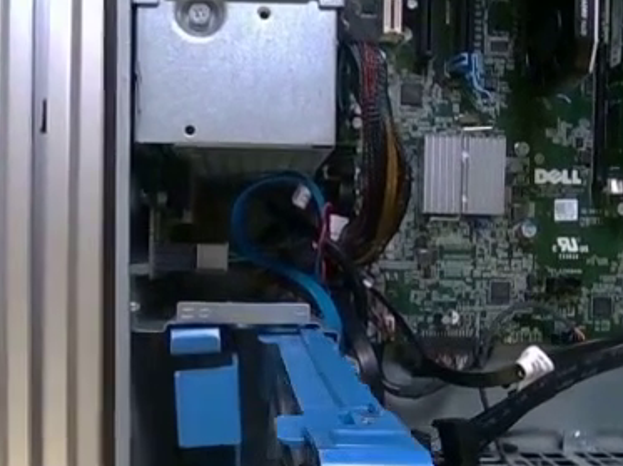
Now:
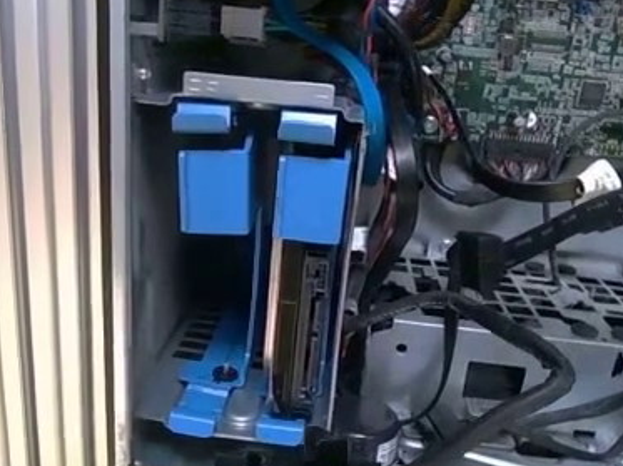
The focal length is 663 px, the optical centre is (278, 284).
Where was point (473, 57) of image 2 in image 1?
[397, 269]
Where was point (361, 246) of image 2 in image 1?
hidden
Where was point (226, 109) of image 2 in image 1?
[215, 331]
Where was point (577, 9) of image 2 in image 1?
[475, 225]
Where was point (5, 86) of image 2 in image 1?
out of view
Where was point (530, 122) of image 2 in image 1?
[454, 319]
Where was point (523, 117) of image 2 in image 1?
[448, 316]
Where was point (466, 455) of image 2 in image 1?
out of view
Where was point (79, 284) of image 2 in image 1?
out of view
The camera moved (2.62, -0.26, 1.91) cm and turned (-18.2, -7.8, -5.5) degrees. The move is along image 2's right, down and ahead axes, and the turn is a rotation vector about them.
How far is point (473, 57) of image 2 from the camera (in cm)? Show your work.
Same point in image 1: (397, 269)
Lens distortion: small
Corrected for the turn = (397, 269) rotated by (18.2, 7.8, 5.5) degrees = (516, 62)
Disparity in x = 516 − 473 = 43 px
Pixels from centre = 516 − 278 = 238 px
Depth = (focal length × move right − pixels from centre × move ahead) / disparity = (663 × 2.62 − 238 × 1.91) / 43 = (1737.06 − 454.58) / 43 = 1282.48 / 43 = 29.8 cm
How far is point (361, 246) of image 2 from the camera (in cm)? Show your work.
Same point in image 1: hidden, so can't triangulate
Depth by eye ≈ 25.2 cm
